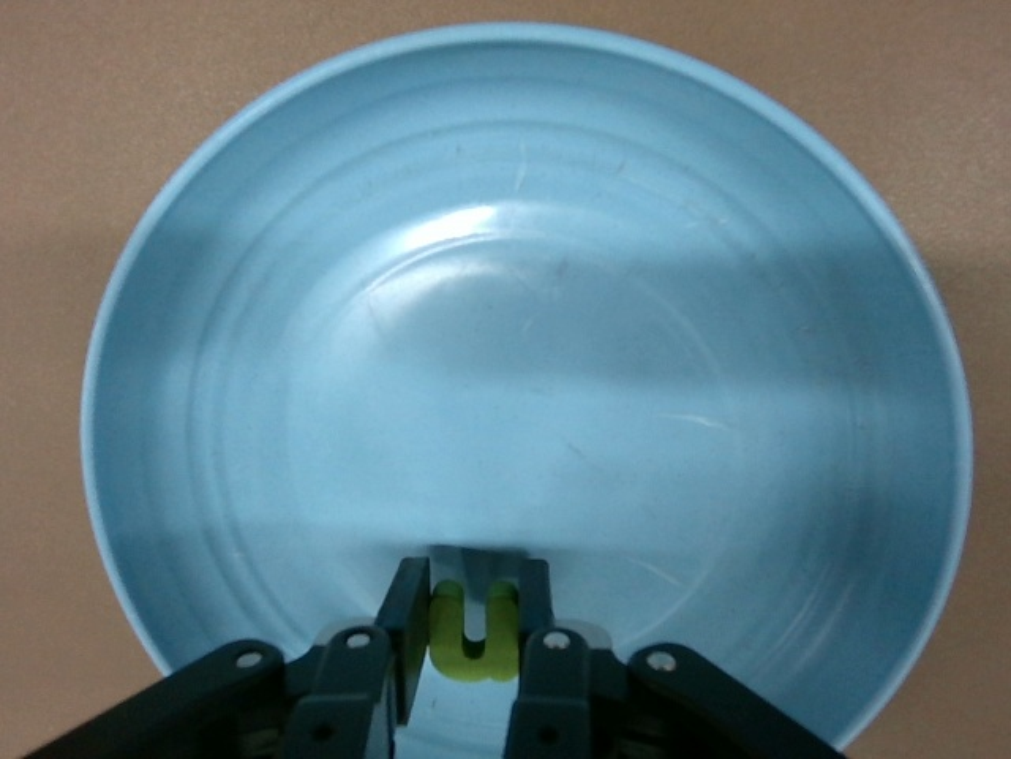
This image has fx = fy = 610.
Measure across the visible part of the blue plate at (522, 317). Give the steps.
Real size ≈ 18.6 cm
Edge pixels: (97, 318), (969, 418)
Size in the image = √((969 - 97)² + (418 - 318)²) = 878 px
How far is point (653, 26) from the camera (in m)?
0.14
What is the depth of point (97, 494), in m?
0.14
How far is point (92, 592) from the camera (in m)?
0.18
